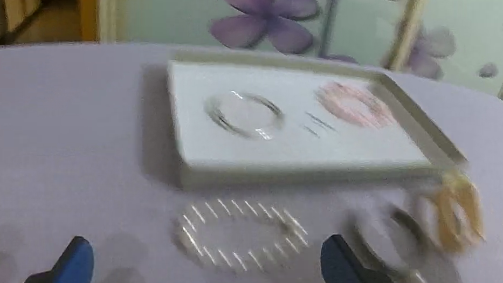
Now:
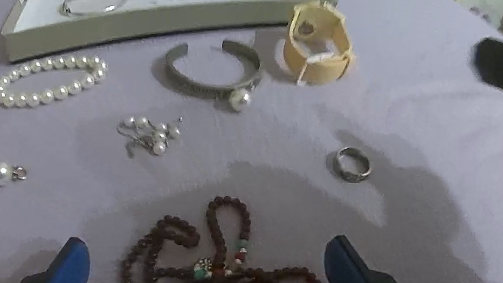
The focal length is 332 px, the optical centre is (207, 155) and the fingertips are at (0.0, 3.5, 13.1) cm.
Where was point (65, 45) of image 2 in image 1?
[244, 181]
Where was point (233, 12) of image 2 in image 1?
[395, 173]
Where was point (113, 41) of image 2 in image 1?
[291, 186]
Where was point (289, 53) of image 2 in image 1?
[443, 229]
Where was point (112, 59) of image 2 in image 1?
[298, 213]
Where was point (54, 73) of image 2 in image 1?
[244, 221]
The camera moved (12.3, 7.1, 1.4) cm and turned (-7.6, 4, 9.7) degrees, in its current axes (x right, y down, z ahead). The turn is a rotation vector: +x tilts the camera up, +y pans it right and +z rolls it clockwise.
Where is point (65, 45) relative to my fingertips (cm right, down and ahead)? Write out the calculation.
Match in image 1: (244, 181)
Lens distortion: too large to triangulate
Depth by eye ≈ 22.9 cm
Right of the camera ≈ -11.0 cm
Down from the camera ≈ -8.5 cm
From the fingertips = (right, down, depth) − fingertips = (-11.0, -8.5, 22.9) − (0.0, 3.5, 13.1) = (-11.0, -12.0, 9.8) cm
Between the fingers? no
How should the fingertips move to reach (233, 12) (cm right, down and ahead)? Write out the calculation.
Match in image 1: (395, 173)
Lens distortion: too large to triangulate
Depth by eye ≈ 25.3 cm
Right of the camera ≈ 2.1 cm
Down from the camera ≈ -11.7 cm
From the fingertips = (right, down, depth) − fingertips = (2.1, -11.7, 25.3) − (0.0, 3.5, 13.1) = (2.1, -15.2, 12.2) cm
Between the fingers? no
